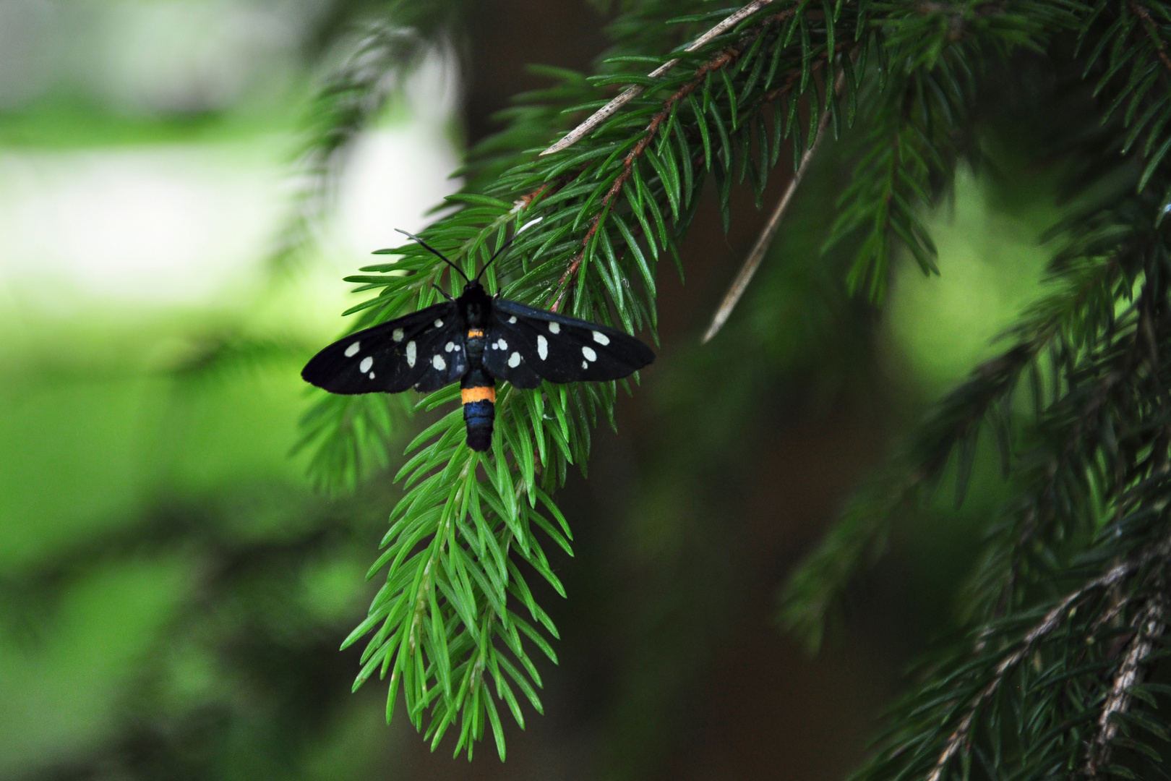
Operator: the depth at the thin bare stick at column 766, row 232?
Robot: 0.095 m
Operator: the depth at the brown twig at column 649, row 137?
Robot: 0.086 m
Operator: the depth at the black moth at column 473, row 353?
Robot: 0.089 m
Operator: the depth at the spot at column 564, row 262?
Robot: 0.089 m
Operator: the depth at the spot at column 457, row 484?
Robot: 0.084 m
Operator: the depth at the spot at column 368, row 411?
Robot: 0.110 m
